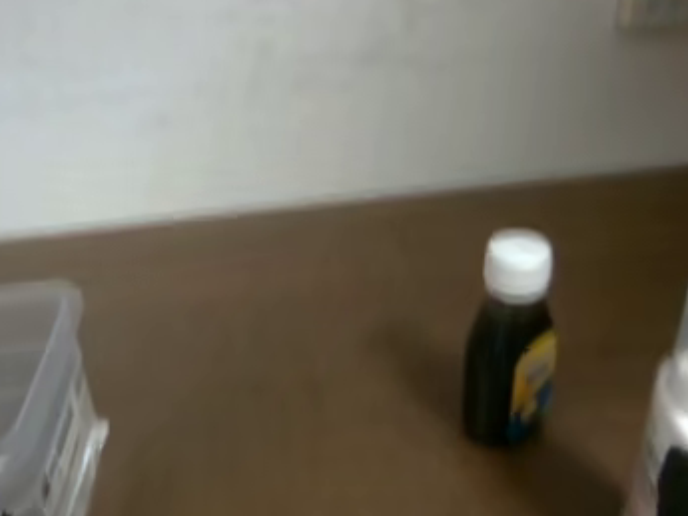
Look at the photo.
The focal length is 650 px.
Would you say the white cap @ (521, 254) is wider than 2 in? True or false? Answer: False.
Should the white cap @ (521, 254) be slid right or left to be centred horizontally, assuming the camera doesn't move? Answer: Left.
